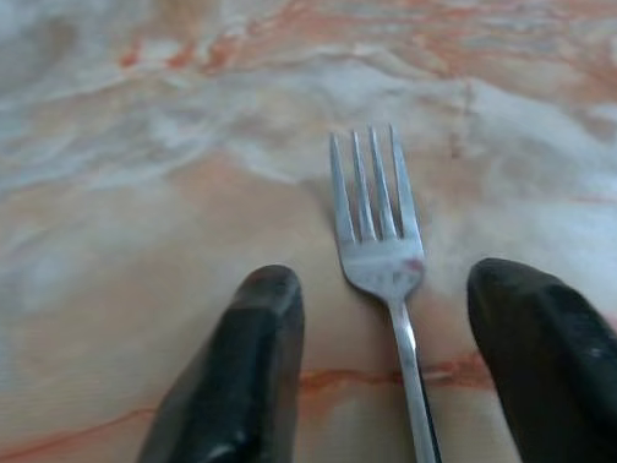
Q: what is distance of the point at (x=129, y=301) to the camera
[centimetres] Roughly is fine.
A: around 14 centimetres
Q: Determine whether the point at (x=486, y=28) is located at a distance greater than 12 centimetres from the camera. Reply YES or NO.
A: YES
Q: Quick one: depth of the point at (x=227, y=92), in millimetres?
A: around 200 millimetres
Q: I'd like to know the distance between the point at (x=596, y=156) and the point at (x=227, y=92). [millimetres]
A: around 137 millimetres
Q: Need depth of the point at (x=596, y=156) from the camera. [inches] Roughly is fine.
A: around 6 inches
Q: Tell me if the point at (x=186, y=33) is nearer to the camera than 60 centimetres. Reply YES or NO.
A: YES
